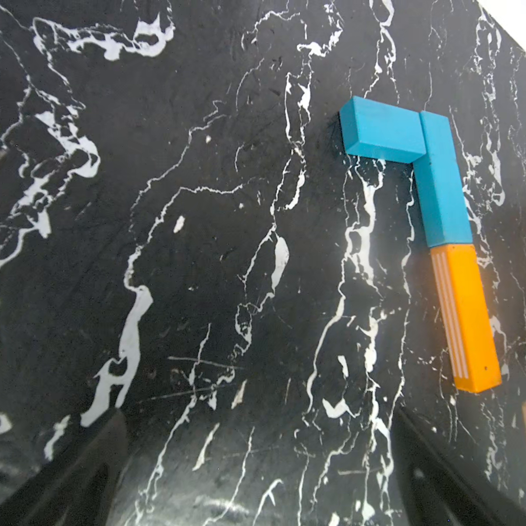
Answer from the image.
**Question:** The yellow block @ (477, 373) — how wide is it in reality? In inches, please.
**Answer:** roughly 1.2 in

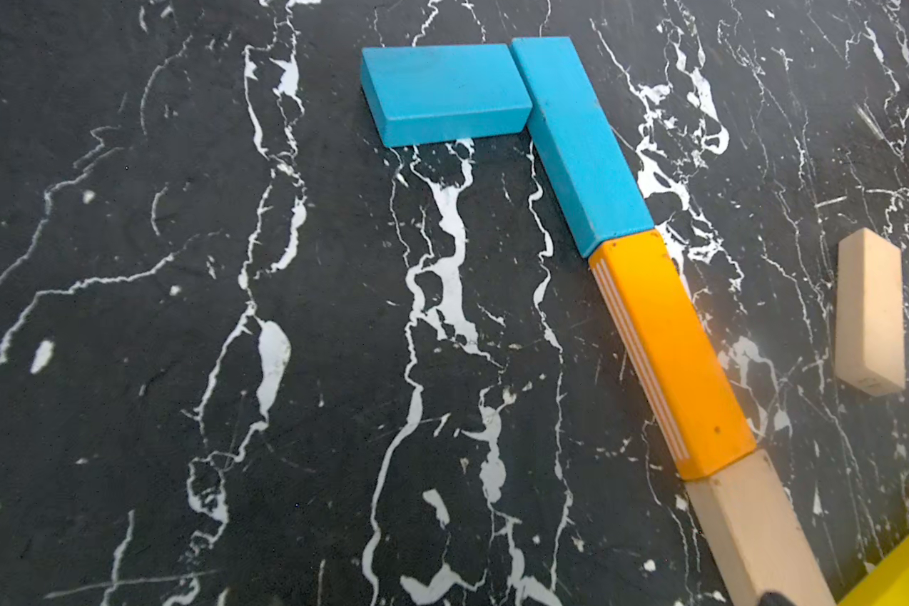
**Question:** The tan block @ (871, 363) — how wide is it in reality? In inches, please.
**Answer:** roughly 1.2 in

